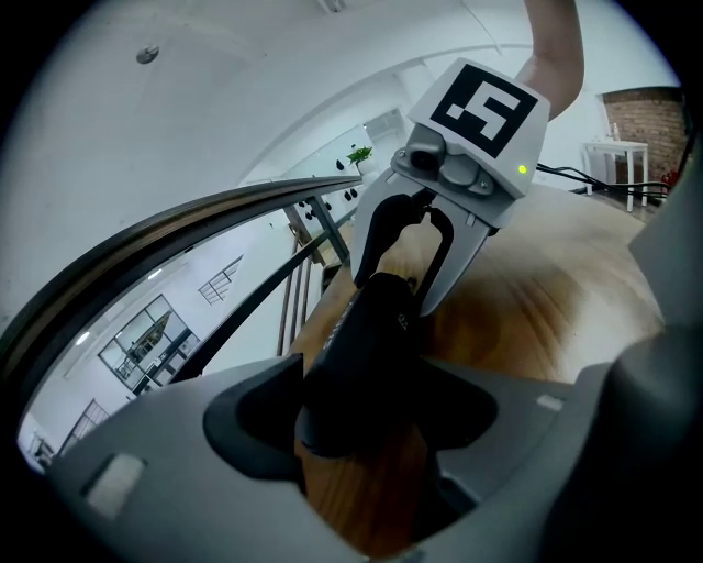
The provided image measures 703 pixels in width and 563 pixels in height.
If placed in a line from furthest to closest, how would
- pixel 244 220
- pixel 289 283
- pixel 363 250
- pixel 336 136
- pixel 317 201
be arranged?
1. pixel 336 136
2. pixel 289 283
3. pixel 317 201
4. pixel 244 220
5. pixel 363 250

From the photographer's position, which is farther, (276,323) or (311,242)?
(276,323)

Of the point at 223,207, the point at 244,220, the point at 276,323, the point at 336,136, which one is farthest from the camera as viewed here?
the point at 336,136

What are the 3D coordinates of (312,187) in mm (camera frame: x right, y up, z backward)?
(-164, 353, -596)

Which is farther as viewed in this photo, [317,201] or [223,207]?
[317,201]

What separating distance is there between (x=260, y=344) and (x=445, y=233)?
203.4 centimetres

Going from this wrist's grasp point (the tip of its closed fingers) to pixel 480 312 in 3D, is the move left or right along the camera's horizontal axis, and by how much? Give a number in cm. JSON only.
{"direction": "right", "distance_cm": 11.2}

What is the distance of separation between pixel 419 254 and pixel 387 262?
2.48 inches

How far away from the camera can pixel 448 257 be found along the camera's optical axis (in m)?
0.111

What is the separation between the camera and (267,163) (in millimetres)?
2909

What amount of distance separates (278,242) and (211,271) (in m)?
3.013

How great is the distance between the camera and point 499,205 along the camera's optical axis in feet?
0.296

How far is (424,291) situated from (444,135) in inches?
4.60

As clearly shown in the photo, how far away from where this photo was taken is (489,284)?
15.3 cm

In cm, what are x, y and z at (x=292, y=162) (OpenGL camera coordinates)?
(-143.6, 268.8, -329.2)

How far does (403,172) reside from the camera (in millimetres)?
122

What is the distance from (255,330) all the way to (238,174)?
241.1 cm

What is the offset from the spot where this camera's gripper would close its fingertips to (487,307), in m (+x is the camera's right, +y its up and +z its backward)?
(0.120, 0.024, -0.024)

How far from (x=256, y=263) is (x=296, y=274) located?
62.1cm

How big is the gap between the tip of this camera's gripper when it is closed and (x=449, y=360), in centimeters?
7.0

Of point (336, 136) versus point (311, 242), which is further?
point (336, 136)

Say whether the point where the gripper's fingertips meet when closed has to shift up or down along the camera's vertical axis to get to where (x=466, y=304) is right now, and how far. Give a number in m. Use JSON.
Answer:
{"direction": "up", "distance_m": 0.026}

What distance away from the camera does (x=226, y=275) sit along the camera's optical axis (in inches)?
138.35

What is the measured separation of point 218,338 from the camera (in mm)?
228

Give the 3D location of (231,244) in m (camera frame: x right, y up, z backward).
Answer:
(-2.765, 0.729, -3.197)

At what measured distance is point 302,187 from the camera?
0.532 meters

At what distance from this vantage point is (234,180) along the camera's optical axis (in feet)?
7.129
